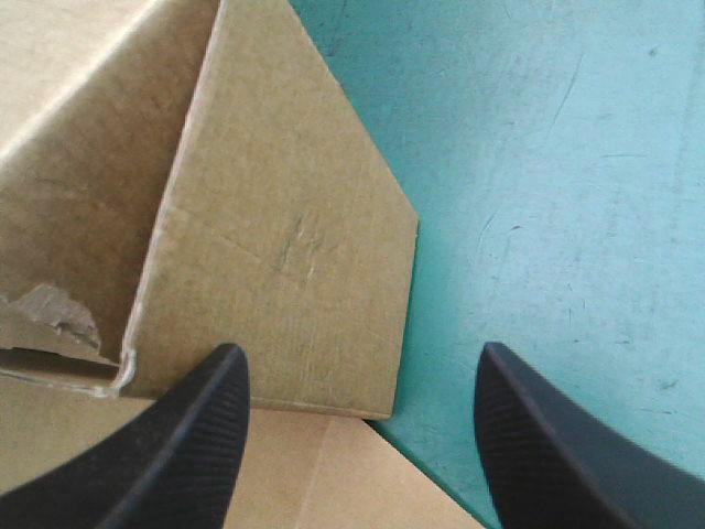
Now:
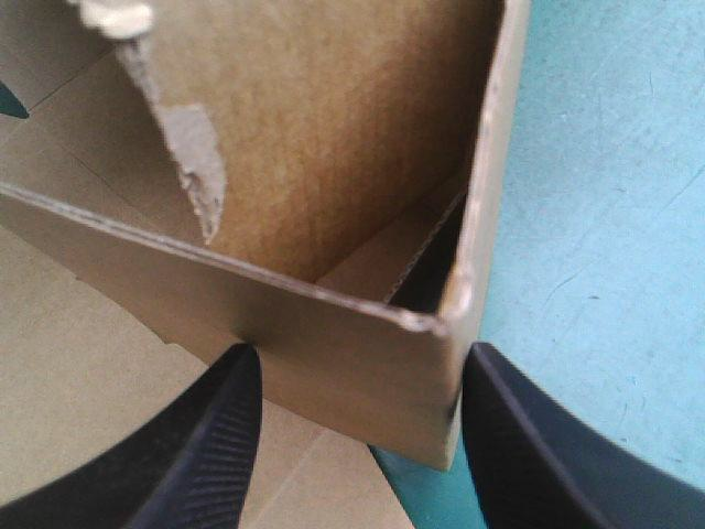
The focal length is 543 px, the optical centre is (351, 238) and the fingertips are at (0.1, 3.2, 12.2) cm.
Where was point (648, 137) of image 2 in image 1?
[520, 65]
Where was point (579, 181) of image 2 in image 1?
[473, 128]
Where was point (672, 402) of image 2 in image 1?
[607, 294]
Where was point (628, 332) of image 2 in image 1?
[553, 247]
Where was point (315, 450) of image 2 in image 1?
[327, 443]
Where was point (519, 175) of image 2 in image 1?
[421, 142]
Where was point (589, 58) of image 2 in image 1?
[448, 10]
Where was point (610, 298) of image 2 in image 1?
[529, 222]
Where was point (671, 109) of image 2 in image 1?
[532, 32]
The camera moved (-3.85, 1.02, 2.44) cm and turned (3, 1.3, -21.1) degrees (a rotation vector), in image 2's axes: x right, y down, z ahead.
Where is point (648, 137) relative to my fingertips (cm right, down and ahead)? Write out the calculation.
Match in image 1: (520, 65)
Lens distortion: small
With the camera's turn undone = (520, 65) rotated by (-3, -1.3, 21.1) degrees = (550, 165)
Shift in x = 550 - 648 = -98 px
Pixels from centre = 550 - 351 = 199 px
Depth = (focal length * move right - pixels from centre * move ahead) / shift = (543 * (-3.85) - 199 * 2.44) / (-98) = (-2090.55 - 485.56) / (-98) = -2576.11 / (-98) = 26.3 cm
Right of the camera ~ 14.2 cm
Down from the camera ~ -4.9 cm
From the fingertips = (right, down, depth) - fingertips = (14.2, -4.9, 26.3) - (0.1, 3.2, 12.2) = (14.1, -8.1, 14.1) cm
Is that point where the fingertips would close? no
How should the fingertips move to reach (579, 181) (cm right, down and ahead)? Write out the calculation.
Match in image 1: (473, 128)
Lens distortion: small
With the camera's turn undone = (473, 128) rotated by (-3, -1.3, 21.1) degrees = (485, 205)
Shift in x = 485 - 579 = -94 px
Pixels from centre = 485 - 351 = 134 px
Depth = (focal length * move right - pixels from centre * move ahead) / shift = (543 * (-3.85) - 134 * 2.44) / (-94) = (-2090.55 - 326.96) / (-94) = -2417.51 / (-94) = 25.7 cm
Right of the camera = (x - centre x) * depth / focal length = (579 - 351) * 25.7 / 543 = 10.8 cm
Down from the camera = (y - centre y) * depth / focal length = (181 - 238) * 25.7 / 543 = -2.7 cm
From the fingertips = (right, down, depth) - fingertips = (10.8, -2.7, 25.7) - (0.1, 3.2, 12.2) = (10.7, -5.9, 13.5) cm
Is that point where the fingertips would close? no
